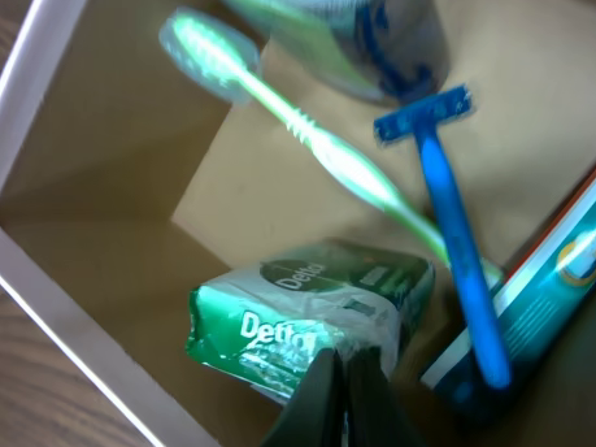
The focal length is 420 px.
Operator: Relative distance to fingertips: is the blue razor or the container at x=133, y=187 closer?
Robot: The blue razor
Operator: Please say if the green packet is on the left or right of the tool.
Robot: Left
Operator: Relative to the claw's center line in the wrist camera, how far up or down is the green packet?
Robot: Up 0.5 cm
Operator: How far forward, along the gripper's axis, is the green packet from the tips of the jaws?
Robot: ~0.8 cm
